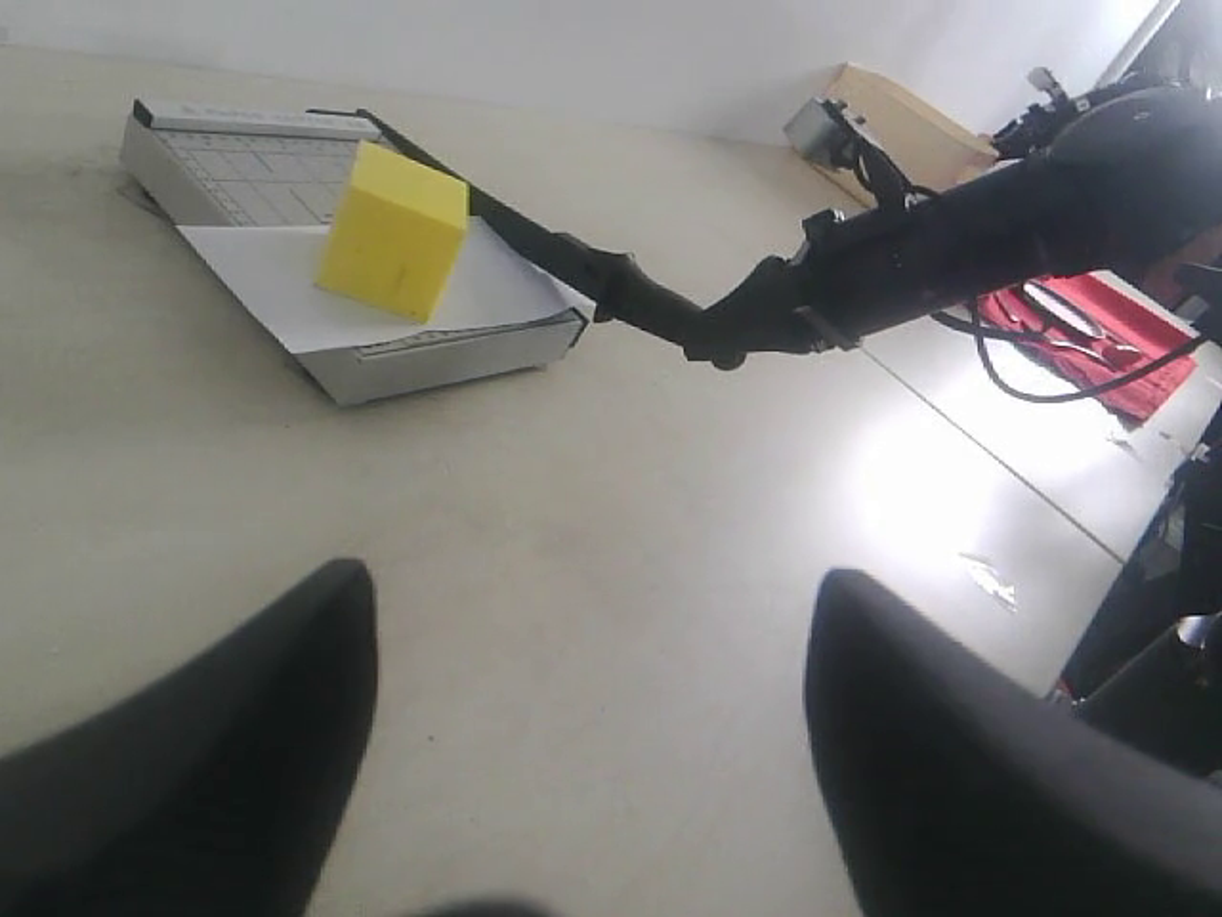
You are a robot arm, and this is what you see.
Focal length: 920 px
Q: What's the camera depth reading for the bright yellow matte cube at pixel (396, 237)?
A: 46.1 centimeters
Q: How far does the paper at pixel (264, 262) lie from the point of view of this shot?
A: 46.6 centimeters
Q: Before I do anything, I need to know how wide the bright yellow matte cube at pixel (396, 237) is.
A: 6.0 centimeters
